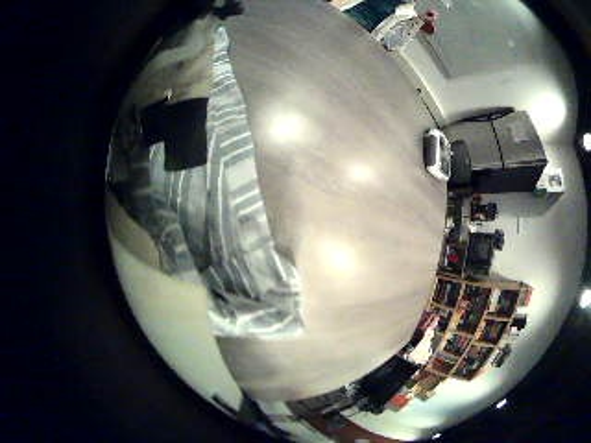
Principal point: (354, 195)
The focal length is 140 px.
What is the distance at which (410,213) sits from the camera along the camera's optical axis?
0.338 metres

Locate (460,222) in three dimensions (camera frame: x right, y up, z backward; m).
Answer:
(1.574, -0.404, -1.718)

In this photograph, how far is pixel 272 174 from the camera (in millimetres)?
148

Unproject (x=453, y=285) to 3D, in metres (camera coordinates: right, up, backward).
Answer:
(1.411, -1.287, -1.479)

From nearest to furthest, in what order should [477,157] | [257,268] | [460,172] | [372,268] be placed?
[257,268] → [372,268] → [460,172] → [477,157]

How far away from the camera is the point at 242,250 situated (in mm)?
110

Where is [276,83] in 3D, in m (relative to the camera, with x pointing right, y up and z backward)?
(-0.111, 0.157, -0.144)

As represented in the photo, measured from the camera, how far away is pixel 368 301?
234 mm

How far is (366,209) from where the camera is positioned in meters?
0.240

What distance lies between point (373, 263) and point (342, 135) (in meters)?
0.236

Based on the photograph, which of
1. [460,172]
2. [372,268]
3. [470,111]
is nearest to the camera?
[372,268]

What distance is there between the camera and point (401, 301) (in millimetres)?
314

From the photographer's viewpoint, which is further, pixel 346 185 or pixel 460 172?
pixel 460 172

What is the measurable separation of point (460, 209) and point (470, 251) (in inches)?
25.37

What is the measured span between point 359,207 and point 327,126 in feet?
0.457

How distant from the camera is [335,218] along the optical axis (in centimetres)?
19.9

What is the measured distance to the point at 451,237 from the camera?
1783mm

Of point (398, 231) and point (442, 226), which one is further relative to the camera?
point (442, 226)

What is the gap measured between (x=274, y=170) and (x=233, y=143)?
0.057 meters

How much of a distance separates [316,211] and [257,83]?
0.197 meters

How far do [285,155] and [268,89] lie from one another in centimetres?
10.1

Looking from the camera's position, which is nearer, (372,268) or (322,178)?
(322,178)

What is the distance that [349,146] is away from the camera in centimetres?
22.3
